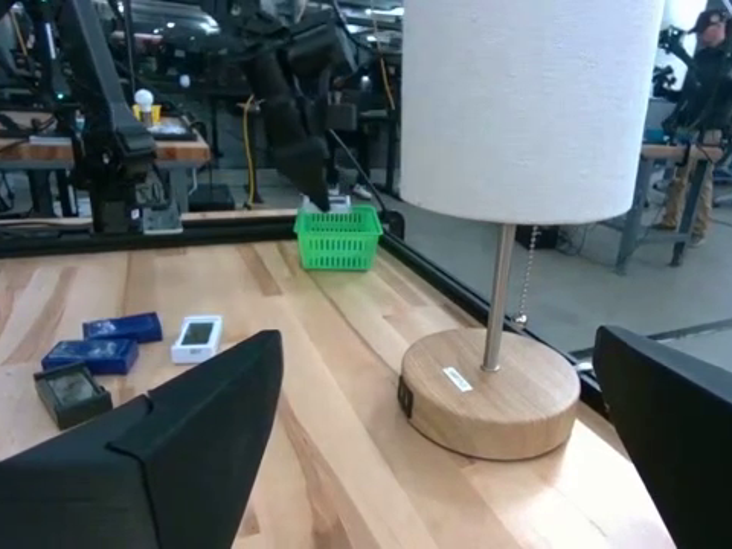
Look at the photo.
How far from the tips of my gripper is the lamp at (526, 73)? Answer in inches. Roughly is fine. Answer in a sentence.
That's about 8 inches.

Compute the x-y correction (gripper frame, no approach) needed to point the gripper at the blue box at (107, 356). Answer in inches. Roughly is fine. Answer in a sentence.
The gripper should go 10 inches to the left and 6 inches down.

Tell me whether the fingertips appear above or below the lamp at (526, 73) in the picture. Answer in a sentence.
The fingertips appear below the lamp at (526, 73) in the picture.

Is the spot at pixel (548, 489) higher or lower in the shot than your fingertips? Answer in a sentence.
In the shot, the spot at pixel (548, 489) appears lower than the fingertips.

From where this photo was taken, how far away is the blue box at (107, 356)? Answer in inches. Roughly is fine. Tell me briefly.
Somewhere near 16 inches.

